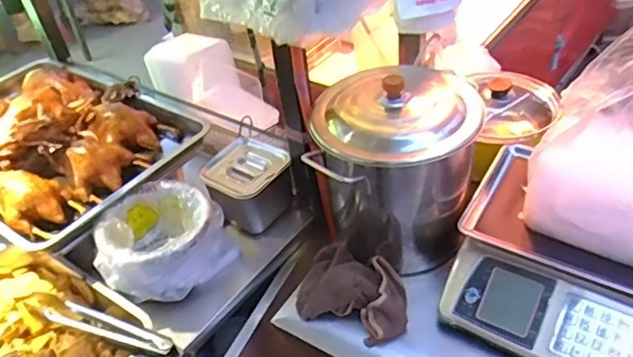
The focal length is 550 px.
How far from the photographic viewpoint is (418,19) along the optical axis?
1022mm

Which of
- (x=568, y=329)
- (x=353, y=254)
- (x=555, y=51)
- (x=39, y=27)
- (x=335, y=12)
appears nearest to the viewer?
(x=335, y=12)

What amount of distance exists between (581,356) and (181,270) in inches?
23.79

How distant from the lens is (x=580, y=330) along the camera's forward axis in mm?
767

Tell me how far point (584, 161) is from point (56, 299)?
0.80 m

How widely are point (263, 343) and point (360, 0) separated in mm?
979

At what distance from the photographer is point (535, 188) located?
78.4 centimetres

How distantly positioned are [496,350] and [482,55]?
643mm

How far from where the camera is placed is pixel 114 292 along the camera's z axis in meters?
0.87

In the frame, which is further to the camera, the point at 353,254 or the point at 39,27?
the point at 39,27

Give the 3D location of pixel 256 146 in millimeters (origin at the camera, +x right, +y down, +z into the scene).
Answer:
(-116, -60, 1053)

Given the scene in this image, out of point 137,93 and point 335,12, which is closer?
point 335,12

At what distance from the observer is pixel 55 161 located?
3.456ft

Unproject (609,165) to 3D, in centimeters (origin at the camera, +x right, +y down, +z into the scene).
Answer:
(37.0, -1.6, 68.9)

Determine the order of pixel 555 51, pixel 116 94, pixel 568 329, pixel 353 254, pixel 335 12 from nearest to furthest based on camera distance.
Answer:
pixel 335 12 < pixel 568 329 < pixel 353 254 < pixel 116 94 < pixel 555 51

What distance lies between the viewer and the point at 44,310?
2.809 ft

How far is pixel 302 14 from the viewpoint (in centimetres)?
68.1

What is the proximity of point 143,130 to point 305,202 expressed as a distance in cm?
34.8

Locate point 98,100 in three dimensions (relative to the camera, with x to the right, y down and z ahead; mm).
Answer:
(-458, -163, 1159)

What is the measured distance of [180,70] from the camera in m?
1.18

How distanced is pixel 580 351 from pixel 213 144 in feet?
2.54

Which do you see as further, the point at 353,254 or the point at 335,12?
the point at 353,254

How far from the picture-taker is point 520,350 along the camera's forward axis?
2.571 feet
